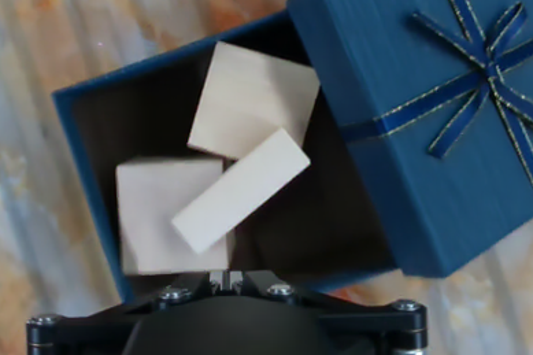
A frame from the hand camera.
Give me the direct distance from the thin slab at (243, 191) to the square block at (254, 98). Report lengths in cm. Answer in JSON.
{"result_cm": 5}
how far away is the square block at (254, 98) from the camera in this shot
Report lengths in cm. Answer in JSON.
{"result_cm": 33}
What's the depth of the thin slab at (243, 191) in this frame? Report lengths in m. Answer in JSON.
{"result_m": 0.32}
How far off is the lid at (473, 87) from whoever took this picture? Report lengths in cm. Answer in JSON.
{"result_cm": 32}
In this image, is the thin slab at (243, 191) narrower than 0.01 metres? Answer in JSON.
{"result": false}
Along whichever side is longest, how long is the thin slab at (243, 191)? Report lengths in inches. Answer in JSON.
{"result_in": 3}
